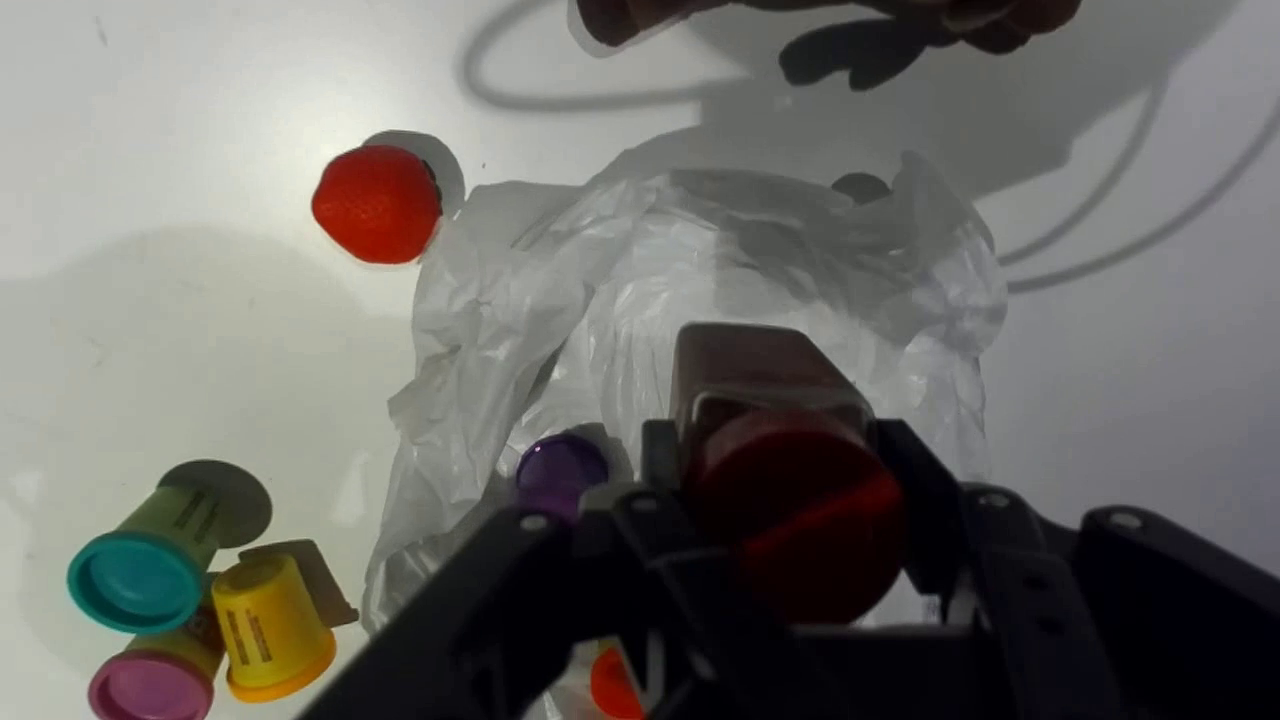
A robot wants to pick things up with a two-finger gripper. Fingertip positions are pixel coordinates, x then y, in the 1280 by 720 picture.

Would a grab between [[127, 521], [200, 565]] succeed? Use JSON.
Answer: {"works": false, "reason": "too_narrow"}

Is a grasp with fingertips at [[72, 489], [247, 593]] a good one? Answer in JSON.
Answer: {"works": true}

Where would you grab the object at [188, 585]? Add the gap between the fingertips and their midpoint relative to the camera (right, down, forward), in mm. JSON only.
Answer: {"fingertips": [[83, 505], [241, 577]], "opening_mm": 73, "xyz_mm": [-220, 82, 338]}

